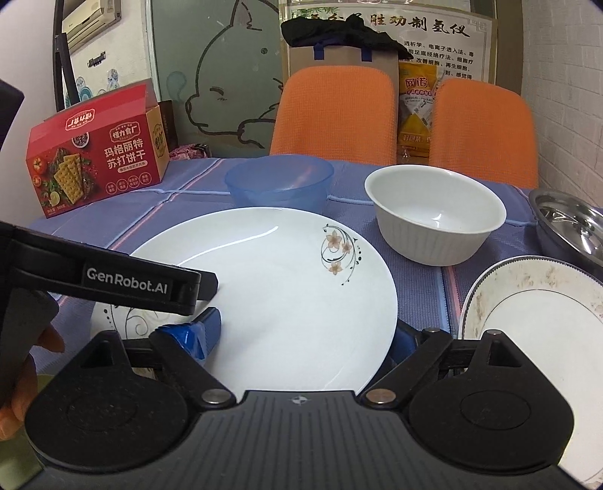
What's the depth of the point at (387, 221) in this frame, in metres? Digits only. 0.189
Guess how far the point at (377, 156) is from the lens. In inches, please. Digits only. 28.2
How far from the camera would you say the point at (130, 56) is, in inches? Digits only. 49.4
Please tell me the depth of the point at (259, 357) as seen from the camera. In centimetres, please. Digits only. 14.6
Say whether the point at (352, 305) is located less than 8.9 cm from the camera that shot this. no
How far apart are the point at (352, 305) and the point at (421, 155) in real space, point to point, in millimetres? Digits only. 1057
